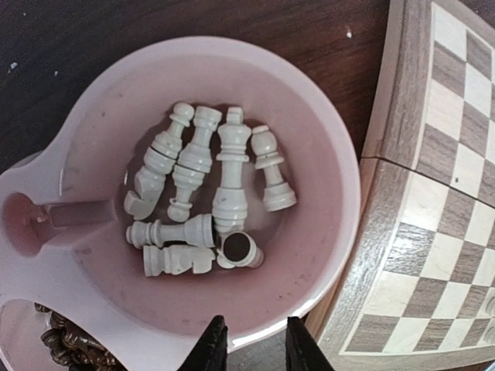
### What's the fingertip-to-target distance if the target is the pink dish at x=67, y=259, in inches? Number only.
4

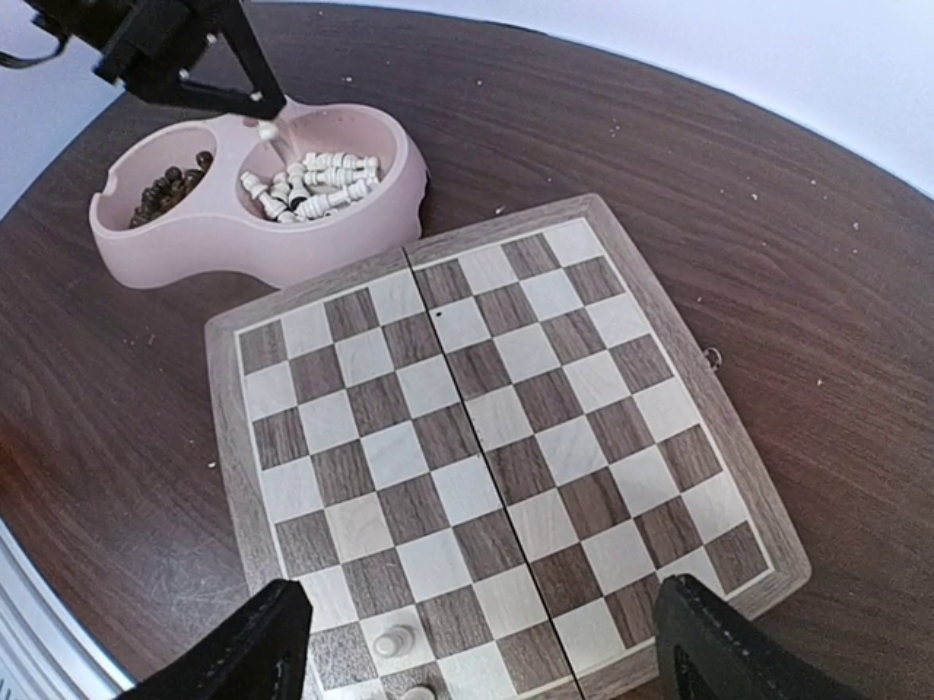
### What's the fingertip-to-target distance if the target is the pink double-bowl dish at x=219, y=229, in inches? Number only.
12

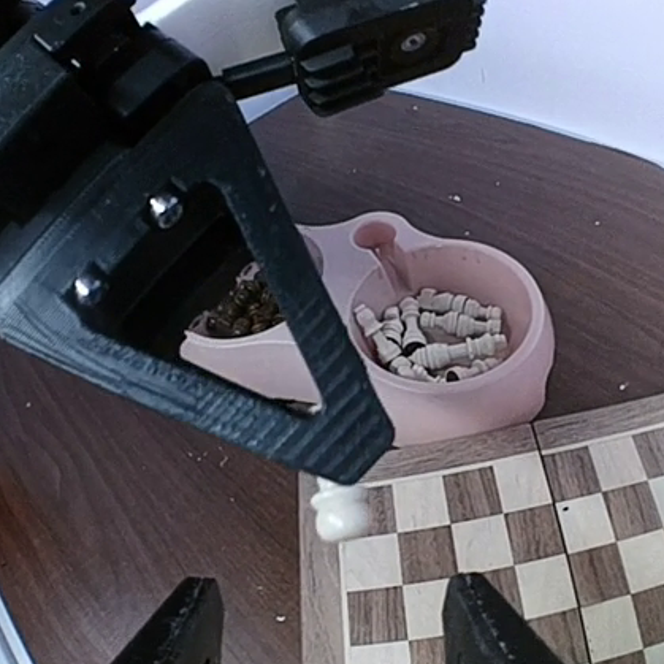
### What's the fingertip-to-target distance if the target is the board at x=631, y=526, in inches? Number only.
9

